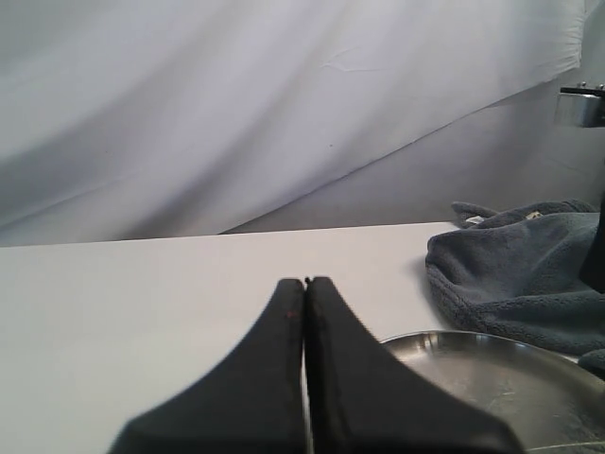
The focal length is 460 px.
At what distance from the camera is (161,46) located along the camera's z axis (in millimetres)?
610

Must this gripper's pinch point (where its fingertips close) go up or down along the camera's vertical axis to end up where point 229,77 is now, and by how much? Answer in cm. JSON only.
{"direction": "up", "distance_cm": 21.1}

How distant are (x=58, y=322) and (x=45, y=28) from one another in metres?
0.365

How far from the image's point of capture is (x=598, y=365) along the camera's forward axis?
303mm

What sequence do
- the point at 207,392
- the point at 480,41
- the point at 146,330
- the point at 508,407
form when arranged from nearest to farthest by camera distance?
the point at 207,392, the point at 508,407, the point at 146,330, the point at 480,41

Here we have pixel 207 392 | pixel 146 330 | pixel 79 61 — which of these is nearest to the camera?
pixel 207 392

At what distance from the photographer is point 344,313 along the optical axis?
0.314 ft

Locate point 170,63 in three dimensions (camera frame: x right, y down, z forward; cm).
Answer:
(-17.3, -18.9, 62.2)

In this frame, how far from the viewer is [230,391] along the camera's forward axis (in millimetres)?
66

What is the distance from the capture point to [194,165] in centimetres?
69.3

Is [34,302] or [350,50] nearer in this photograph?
[34,302]

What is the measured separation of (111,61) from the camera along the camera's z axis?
603mm

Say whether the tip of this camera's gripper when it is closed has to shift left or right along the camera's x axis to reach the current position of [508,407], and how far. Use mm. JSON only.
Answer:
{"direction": "right", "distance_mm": 128}

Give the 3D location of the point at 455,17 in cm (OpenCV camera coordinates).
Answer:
(22.4, -27.4, 68.3)

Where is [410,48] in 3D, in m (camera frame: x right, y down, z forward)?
(0.161, -0.231, 0.687)

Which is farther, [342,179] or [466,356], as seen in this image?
[342,179]

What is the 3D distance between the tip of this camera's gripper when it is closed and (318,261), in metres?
0.397

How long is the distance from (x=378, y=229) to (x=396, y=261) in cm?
9.1

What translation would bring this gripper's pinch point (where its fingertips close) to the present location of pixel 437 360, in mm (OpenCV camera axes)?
(96, 78, 214)

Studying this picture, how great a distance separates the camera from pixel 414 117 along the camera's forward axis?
735mm

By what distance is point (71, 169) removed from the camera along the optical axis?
65.5 cm

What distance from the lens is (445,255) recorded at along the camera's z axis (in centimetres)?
45.6

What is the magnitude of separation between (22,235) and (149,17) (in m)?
0.361

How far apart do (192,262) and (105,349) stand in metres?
0.153

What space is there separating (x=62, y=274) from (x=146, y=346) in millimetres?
181

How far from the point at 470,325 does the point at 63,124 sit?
1.820 feet

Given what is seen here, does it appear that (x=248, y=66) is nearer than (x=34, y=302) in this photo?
No
